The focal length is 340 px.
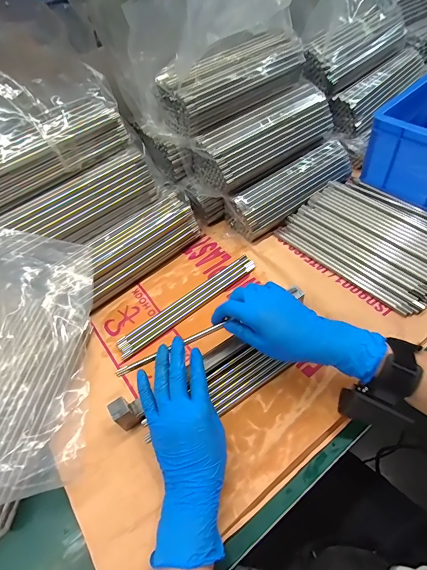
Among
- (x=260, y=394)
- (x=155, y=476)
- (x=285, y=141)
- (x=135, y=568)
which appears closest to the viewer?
(x=135, y=568)

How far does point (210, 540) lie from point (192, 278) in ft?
1.09

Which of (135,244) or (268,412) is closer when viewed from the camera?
(268,412)

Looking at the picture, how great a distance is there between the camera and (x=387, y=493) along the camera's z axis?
0.47 metres

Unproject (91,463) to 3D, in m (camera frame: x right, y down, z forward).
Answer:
(-0.134, 0.197, 0.373)

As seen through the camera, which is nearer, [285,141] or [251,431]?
[251,431]

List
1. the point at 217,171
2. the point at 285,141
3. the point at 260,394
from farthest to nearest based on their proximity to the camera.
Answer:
the point at 285,141 → the point at 217,171 → the point at 260,394

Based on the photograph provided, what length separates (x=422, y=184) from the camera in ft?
1.79

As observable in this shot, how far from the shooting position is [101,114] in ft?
1.55

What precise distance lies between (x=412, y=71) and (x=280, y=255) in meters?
0.50

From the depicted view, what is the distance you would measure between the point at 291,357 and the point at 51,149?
38.7 centimetres

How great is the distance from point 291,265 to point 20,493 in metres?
0.43

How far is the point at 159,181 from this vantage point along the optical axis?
0.57 meters

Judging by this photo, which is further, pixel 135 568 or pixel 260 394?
pixel 260 394

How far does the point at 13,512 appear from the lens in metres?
0.35

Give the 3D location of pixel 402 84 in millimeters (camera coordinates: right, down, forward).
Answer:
(384, -408, 675)

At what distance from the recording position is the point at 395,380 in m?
0.33

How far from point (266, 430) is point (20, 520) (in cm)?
27.9

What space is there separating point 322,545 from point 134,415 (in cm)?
27.1

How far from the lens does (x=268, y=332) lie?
0.36 m

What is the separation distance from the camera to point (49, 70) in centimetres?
45.8

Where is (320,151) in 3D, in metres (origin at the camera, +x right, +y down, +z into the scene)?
(0.186, -0.231, 0.577)

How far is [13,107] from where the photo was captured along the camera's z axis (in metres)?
0.41
